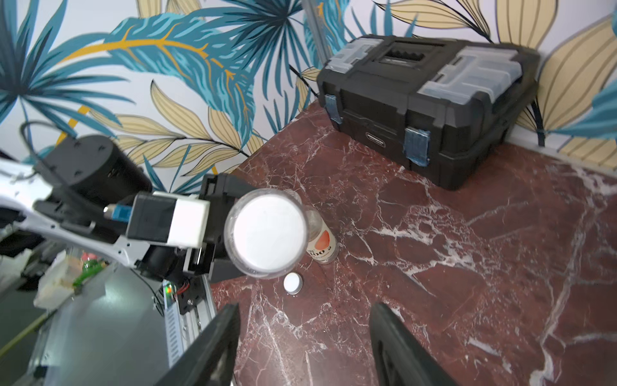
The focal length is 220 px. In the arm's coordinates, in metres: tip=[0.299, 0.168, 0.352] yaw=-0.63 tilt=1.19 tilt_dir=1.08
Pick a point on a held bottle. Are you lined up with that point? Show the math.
Held bottle: pixel (263, 272)
Where the gripper would land, going straight down: (374, 366)
Error right in the picture ≈ -0.021 m
Error up in the picture ≈ 0.019 m
Picture right, in the arm's axes = (cos(yaw), sin(yaw)) = (cos(-0.63), sin(-0.63)) = (0.808, -0.589)
Picture up, in the arm's axes = (-sin(yaw), cos(yaw)) = (0.589, 0.808)
Move = error right * picture right + error up * picture up = -0.021 * (0.808, -0.589) + 0.019 * (0.589, 0.808) = (-0.006, 0.028) m
Goal = tip + move = (0.299, 0.168) + (-0.006, 0.028) = (0.293, 0.196) m
Length of the move = sqrt((-0.006)^2 + 0.028^2) = 0.029 m
Lined up (within 0.02 m)? 0.029 >= 0.02, so no
